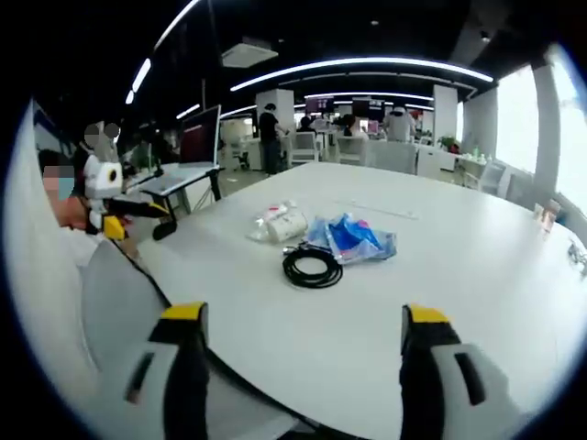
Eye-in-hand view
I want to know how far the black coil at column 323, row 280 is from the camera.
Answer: Approximately 34.2 centimeters.
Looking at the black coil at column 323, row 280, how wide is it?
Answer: Approximately 11.5 centimeters.
